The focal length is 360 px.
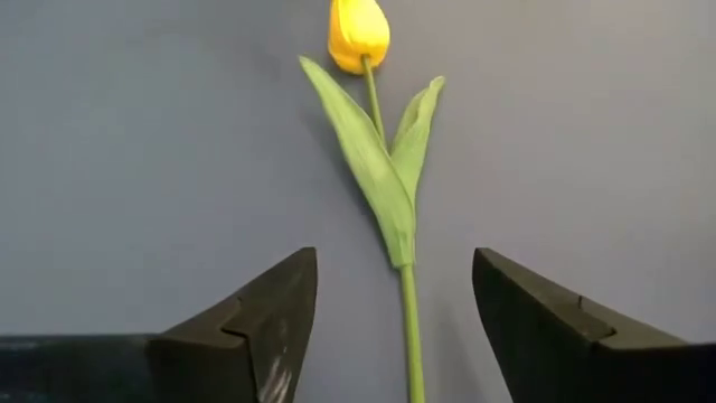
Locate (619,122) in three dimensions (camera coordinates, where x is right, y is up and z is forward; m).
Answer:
(0.133, 0.042, 0.186)

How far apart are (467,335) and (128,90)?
0.23m

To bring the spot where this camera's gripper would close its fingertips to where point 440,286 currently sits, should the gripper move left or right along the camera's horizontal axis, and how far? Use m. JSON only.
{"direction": "right", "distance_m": 0.020}

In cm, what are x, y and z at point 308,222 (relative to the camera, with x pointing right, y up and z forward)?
(-2.4, -0.9, 16.0)

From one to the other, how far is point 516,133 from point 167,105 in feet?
0.64

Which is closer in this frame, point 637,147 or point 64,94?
point 637,147

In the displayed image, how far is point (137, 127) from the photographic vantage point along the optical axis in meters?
0.20

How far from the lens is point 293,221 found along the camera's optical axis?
161 mm

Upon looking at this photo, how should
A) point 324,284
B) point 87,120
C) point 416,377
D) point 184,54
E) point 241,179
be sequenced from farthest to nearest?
point 184,54 > point 87,120 > point 241,179 > point 324,284 > point 416,377

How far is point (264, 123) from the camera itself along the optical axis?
19.6 cm

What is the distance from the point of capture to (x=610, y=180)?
0.17m

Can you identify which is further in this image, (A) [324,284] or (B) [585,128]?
(B) [585,128]

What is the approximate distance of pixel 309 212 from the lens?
0.16m

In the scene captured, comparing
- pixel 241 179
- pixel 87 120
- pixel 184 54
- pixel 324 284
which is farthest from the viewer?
pixel 184 54

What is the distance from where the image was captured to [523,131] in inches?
7.26

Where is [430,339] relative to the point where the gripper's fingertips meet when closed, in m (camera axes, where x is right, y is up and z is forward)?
(0.014, -0.031, 0.021)

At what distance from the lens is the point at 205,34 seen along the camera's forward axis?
9.77 inches

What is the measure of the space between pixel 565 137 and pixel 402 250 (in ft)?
0.36

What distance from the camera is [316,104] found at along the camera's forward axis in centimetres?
20.3

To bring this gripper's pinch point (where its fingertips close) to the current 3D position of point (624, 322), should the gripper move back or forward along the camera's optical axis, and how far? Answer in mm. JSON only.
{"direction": "back", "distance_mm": 45}

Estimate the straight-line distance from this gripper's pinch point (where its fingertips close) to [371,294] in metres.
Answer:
0.04

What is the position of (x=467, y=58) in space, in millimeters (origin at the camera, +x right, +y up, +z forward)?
(63, 88, 220)

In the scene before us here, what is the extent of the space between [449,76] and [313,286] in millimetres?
163

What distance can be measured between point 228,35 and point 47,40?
13.2cm

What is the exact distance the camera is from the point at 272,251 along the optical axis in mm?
153

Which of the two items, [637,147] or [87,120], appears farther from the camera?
[87,120]

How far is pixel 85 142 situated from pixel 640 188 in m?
0.28
